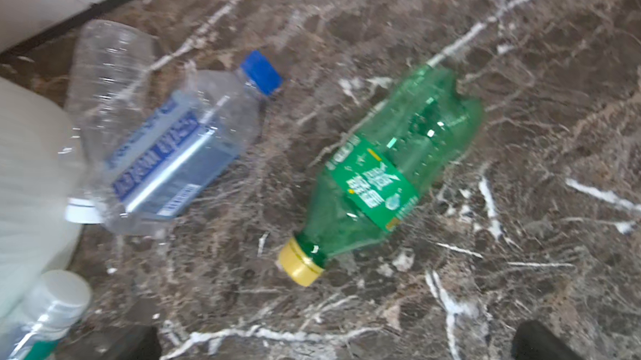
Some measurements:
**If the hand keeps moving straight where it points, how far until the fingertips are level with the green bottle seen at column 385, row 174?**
Roughly 125 mm ahead of the tips.

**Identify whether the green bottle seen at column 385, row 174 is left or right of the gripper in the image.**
Pretty sure it's right.

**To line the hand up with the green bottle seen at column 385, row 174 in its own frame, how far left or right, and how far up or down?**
The gripper should go 32 mm right and 32 mm down.

